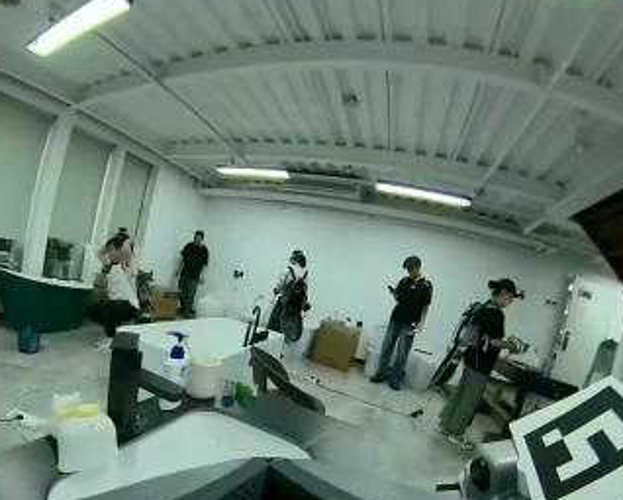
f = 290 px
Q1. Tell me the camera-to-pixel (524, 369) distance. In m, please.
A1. about 2.52 m

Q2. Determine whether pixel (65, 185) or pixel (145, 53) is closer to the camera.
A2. pixel (145, 53)

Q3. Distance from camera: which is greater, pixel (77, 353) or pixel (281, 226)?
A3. pixel (281, 226)

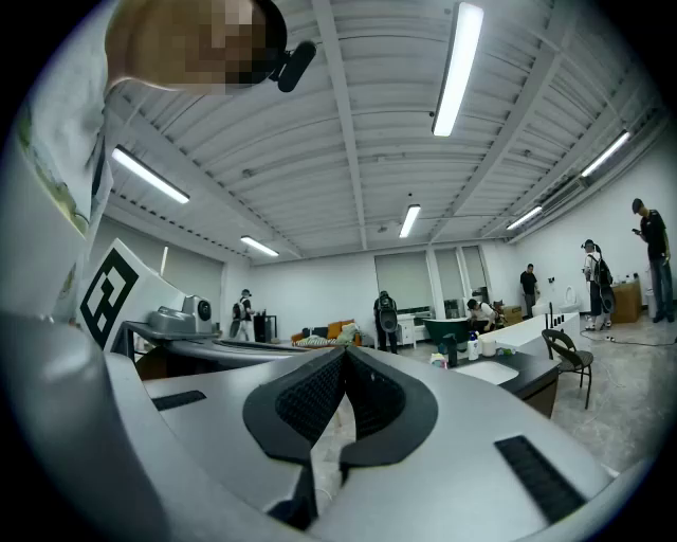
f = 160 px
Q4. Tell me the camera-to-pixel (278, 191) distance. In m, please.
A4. about 2.17 m

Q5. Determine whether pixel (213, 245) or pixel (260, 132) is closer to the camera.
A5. pixel (260, 132)

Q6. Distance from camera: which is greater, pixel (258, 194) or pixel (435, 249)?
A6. pixel (435, 249)

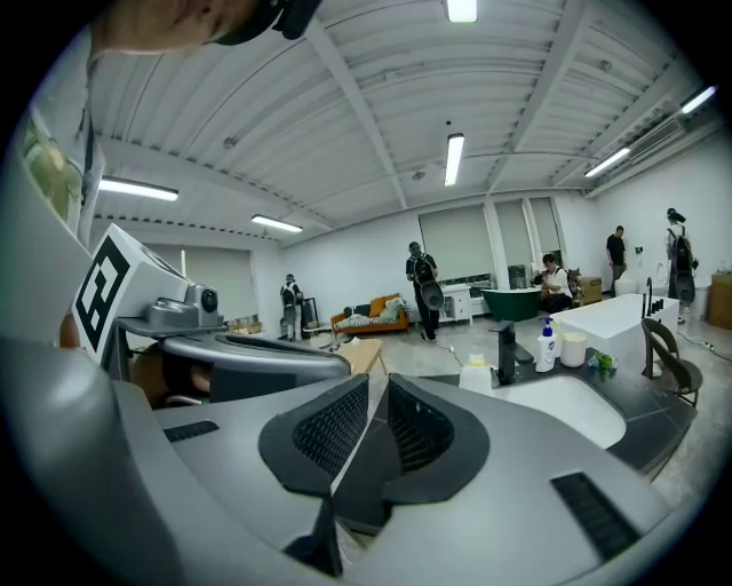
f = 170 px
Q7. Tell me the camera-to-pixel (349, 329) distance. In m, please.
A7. about 3.76 m

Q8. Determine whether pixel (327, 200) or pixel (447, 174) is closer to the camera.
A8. pixel (447, 174)

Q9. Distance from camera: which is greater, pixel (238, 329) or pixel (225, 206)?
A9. pixel (238, 329)

